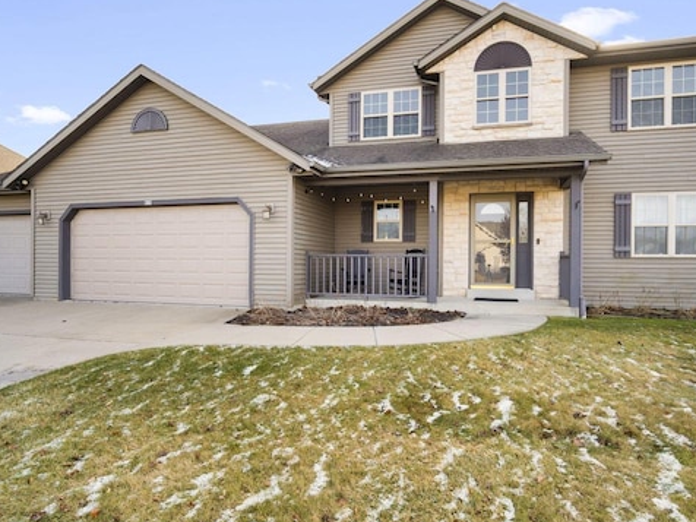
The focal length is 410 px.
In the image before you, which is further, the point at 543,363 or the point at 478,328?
the point at 478,328

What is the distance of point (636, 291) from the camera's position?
31.3 ft

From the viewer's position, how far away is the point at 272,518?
2620mm

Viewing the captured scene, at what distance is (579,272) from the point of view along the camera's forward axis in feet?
27.4

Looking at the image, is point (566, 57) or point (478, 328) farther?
point (566, 57)

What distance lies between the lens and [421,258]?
9.89 m

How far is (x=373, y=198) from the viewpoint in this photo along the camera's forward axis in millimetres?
11960

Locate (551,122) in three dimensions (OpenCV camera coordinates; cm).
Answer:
(497, -338, 971)

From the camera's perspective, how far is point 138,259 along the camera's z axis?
11.3 meters

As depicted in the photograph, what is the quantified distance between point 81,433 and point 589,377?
17.3 feet

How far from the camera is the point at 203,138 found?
10.7 metres

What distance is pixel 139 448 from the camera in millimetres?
3611

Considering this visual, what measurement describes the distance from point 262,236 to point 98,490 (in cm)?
745

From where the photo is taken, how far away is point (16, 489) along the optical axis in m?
3.16

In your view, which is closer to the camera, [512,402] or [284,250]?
[512,402]

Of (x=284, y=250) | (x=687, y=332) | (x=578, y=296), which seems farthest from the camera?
(x=284, y=250)

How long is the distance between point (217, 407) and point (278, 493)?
1.70m

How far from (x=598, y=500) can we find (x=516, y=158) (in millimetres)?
7217

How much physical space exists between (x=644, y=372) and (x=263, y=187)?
27.5ft

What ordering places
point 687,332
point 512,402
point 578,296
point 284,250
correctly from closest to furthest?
1. point 512,402
2. point 687,332
3. point 578,296
4. point 284,250

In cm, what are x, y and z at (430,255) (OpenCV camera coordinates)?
(189, -13, 921)

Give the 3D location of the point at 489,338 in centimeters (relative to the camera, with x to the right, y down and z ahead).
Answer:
(225, 123, 637)

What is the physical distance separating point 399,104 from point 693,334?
28.9 feet
